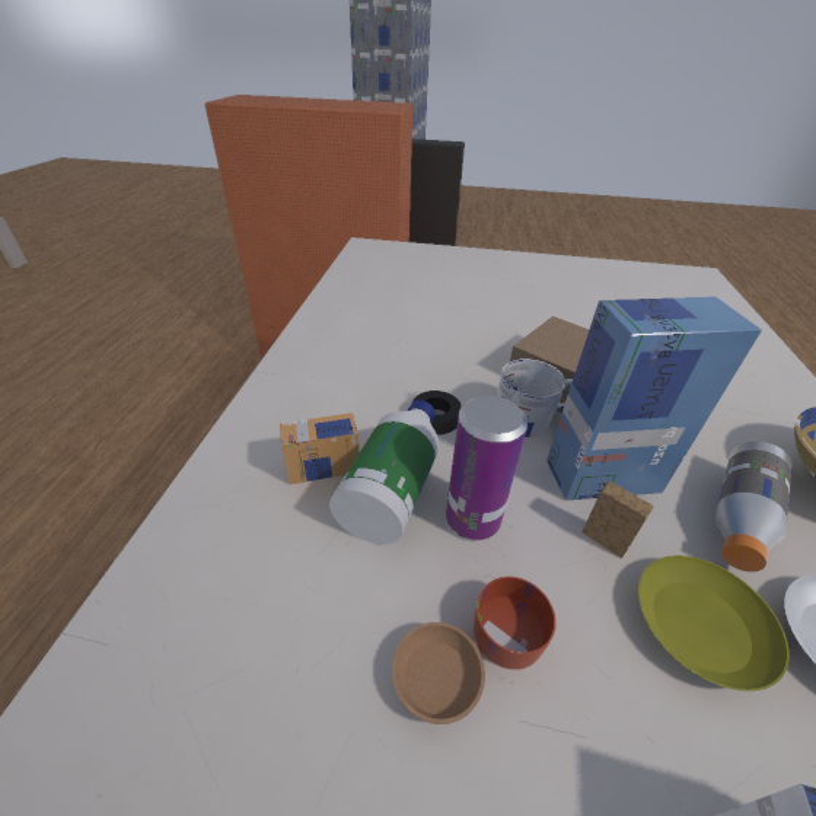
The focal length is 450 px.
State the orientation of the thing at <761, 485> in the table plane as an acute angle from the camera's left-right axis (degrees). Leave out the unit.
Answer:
54
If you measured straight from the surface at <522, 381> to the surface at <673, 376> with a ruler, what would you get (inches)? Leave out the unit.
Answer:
8.0
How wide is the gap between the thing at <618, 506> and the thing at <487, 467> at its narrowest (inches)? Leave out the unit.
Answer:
3.0
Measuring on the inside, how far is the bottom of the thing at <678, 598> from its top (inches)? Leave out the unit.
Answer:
0.6
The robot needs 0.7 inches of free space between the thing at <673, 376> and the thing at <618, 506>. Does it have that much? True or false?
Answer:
True.
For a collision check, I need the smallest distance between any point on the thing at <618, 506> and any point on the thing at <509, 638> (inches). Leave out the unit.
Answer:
3.8
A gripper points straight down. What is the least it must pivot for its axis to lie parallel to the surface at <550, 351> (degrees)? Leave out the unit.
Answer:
89
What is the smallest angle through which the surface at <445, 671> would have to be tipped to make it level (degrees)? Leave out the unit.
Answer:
0
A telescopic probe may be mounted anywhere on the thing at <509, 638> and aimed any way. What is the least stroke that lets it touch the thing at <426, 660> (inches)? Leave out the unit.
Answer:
0.2
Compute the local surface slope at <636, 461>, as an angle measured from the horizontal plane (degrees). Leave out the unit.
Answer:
90
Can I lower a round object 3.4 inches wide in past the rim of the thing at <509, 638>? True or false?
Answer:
False.
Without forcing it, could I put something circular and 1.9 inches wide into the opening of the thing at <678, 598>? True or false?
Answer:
True.
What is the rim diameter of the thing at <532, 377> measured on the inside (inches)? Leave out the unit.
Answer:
2.7
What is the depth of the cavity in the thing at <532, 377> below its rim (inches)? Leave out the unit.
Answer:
2.4
